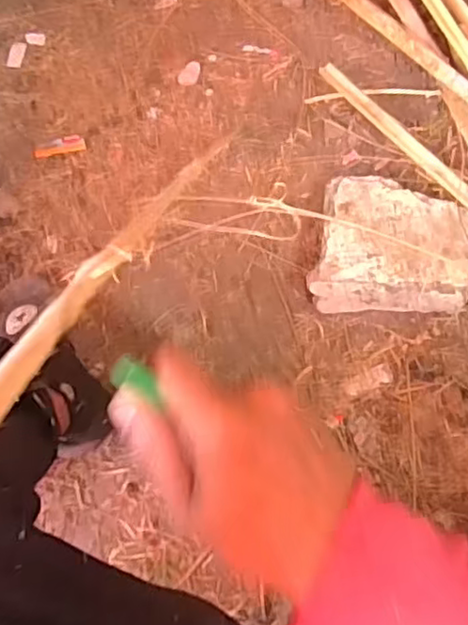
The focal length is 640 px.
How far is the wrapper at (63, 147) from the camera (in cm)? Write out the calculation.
Edges: (34, 152), (85, 142)
True span ~ 7.8 cm
Span in the image = sqrt((85 - 34)**2 + (152 - 142)**2) = 52 px
Distance from the camera = focal length * true span / span in the image = 640 * 7.8 / 52 = 96.0 cm
